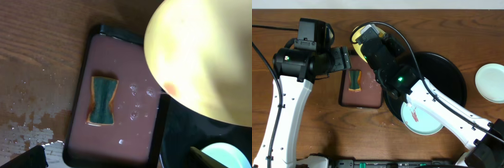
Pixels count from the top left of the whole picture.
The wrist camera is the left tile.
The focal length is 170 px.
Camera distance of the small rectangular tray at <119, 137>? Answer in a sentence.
Looking through the camera, the small rectangular tray at <119, 137> is about 36.2 centimeters away.
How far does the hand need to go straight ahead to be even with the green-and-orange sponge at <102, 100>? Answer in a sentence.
Counting only the direction the gripper points, the green-and-orange sponge at <102, 100> is ahead of the jaw tips by 22.2 centimeters.
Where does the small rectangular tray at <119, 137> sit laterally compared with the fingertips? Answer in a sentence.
Centering the tool tip on the small rectangular tray at <119, 137> calls for a sideways translation of 0.9 centimeters right.
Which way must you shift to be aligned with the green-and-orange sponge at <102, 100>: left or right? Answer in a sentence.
Compared with the jaws, the green-and-orange sponge at <102, 100> is off to the left.
